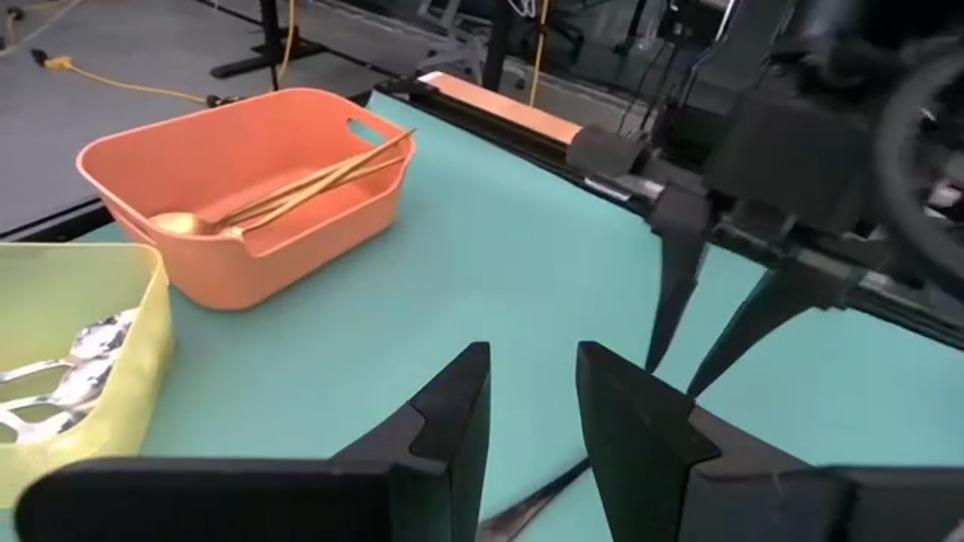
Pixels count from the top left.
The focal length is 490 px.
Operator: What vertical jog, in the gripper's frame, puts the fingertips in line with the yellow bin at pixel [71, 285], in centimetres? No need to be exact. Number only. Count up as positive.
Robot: -5
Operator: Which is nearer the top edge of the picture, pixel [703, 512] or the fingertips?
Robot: The fingertips
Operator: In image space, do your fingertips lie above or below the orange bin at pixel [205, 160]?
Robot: Below
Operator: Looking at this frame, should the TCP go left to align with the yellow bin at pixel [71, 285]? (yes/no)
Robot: Yes
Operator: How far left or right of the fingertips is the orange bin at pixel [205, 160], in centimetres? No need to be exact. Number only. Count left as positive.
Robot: 24
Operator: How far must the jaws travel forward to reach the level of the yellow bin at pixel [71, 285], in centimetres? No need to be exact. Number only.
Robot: 17
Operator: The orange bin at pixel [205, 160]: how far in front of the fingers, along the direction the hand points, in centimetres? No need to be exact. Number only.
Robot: 30
